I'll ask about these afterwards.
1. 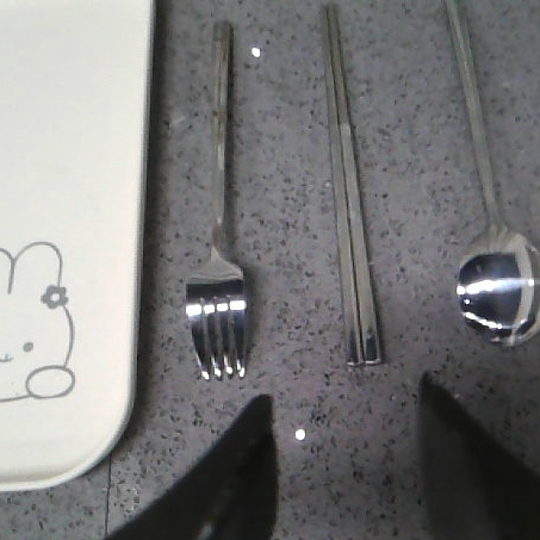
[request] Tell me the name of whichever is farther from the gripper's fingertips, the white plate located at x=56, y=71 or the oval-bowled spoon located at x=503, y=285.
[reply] white plate
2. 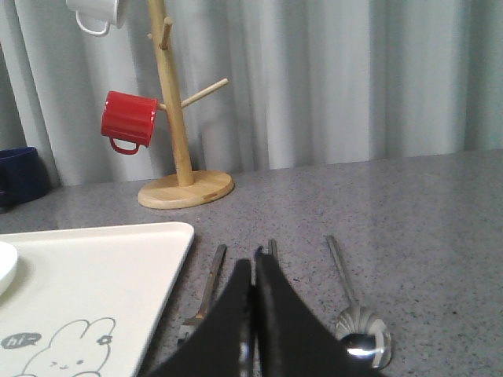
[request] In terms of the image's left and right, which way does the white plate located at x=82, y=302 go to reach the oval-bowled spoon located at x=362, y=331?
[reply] right
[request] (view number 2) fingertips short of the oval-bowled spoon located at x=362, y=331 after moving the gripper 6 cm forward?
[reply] yes
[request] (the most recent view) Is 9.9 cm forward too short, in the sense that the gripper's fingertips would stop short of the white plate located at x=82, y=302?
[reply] yes
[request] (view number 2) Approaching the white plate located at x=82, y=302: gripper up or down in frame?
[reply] down
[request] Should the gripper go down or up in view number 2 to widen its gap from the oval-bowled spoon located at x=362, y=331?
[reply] up
